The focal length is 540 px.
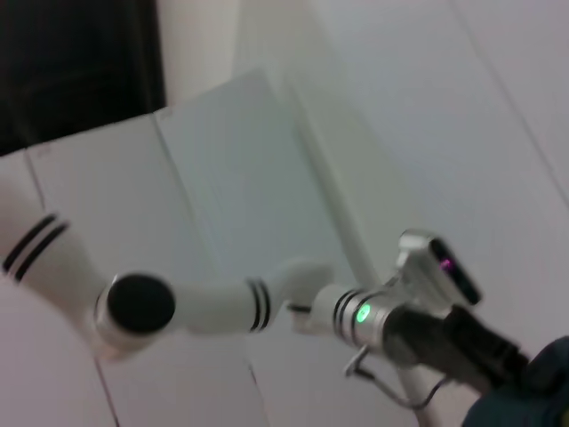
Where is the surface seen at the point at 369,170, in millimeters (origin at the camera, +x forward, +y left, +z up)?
(1226, -180, 102)

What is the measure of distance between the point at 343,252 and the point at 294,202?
200 mm

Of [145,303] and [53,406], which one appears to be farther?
[53,406]

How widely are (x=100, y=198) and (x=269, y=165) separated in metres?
0.51

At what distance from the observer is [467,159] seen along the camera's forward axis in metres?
0.88

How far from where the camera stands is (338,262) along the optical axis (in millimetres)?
1510

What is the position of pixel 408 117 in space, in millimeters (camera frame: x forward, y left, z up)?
(986, -215, 178)

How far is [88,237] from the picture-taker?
5.092 ft

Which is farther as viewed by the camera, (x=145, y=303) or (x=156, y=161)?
(x=156, y=161)

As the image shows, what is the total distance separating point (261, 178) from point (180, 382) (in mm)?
619

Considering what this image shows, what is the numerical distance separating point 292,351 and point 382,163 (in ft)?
2.15

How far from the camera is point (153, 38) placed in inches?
123.45

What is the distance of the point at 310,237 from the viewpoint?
153.3cm

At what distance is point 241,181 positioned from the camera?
5.156 ft

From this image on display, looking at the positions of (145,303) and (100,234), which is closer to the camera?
(145,303)

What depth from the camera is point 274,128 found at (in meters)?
1.59

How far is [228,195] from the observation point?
156.7 centimetres
